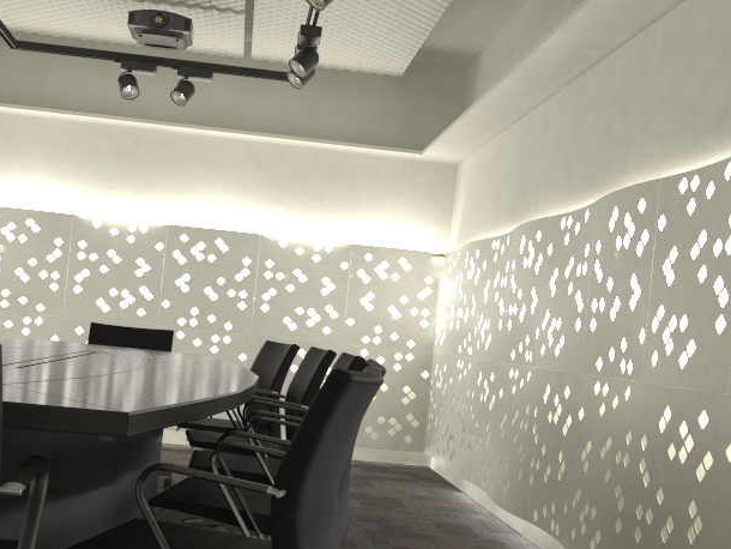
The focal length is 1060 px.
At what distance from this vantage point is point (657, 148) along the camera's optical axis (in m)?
3.68

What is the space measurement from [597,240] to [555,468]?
3.00 feet

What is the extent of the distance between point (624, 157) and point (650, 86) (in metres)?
0.29

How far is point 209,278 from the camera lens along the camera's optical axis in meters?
6.78

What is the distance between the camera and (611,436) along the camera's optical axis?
3618 mm

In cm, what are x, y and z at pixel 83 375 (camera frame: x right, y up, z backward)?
(-67, -24, -250)

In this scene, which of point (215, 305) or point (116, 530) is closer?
point (116, 530)

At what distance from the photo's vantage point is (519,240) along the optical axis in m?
5.02

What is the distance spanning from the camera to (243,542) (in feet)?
6.84

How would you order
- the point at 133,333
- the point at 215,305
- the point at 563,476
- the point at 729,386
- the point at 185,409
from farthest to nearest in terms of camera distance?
the point at 215,305
the point at 133,333
the point at 563,476
the point at 729,386
the point at 185,409

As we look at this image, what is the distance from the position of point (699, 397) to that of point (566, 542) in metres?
1.20

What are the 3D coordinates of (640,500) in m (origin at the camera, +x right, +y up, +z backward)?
(0.85, -0.70, -3.29)

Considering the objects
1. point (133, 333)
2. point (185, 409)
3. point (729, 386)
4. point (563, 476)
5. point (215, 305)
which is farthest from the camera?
point (215, 305)

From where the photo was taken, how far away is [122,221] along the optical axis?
675 cm

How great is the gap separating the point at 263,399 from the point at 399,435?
3214 millimetres

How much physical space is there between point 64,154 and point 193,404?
16.9 feet

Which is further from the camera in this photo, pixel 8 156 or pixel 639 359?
pixel 8 156

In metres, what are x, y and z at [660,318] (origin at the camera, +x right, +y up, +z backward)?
(0.96, -0.14, -3.48)

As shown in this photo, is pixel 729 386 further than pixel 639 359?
No

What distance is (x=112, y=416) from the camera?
1668 mm

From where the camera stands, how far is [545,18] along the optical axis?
5317mm

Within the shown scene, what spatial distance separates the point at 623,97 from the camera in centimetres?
407

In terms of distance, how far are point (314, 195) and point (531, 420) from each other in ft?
9.60
